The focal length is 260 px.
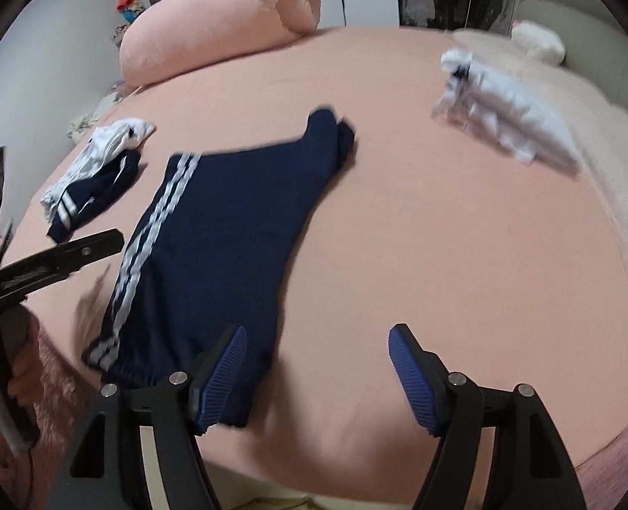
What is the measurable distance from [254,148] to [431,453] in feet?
1.09

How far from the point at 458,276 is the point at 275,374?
0.502ft

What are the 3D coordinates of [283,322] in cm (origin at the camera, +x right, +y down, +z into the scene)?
(-2.2, 4.8, 17.9)

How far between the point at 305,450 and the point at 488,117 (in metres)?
0.40

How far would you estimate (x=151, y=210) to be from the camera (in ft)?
0.80

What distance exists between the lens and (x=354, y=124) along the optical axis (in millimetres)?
302

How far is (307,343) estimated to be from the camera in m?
0.17

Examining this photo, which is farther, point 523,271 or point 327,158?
point 327,158

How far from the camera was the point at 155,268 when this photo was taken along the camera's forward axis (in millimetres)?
202

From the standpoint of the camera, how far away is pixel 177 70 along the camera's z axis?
0.73 metres

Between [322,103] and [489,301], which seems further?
[322,103]

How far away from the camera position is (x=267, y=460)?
125 millimetres

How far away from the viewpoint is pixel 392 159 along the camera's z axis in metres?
0.25

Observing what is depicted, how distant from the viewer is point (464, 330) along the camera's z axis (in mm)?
152

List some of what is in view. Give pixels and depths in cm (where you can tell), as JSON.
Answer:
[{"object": "white plush toy", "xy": [538, 38]}, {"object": "crumpled white garment", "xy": [505, 113], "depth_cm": 22.1}, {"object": "pink pillow", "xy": [208, 34]}]

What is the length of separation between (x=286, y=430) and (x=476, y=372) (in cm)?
13.3

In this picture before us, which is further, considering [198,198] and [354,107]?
[354,107]

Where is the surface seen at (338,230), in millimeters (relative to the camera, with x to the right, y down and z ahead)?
(20, -21, 214)
